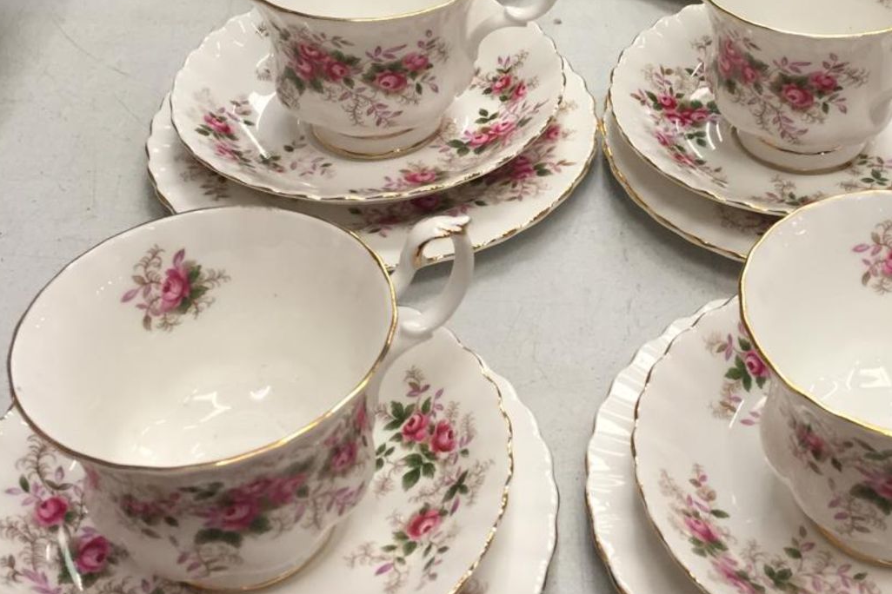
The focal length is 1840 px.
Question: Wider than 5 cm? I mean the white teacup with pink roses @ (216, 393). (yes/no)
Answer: Yes

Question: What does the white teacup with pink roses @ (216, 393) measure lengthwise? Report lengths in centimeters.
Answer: 14.0 cm

